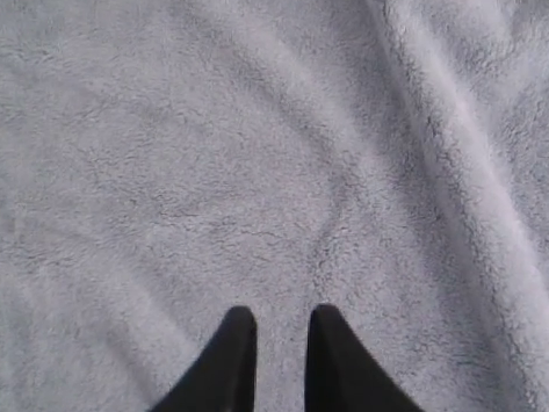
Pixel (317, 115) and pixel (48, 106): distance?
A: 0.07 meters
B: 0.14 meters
B: 0.14 meters
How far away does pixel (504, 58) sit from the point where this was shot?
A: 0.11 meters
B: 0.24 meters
B: 0.24 meters
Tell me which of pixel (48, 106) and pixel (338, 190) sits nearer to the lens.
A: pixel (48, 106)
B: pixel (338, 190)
B: pixel (338, 190)
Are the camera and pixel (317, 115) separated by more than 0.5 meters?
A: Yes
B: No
B: No
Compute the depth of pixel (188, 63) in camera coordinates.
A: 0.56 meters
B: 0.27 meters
B: 0.27 meters
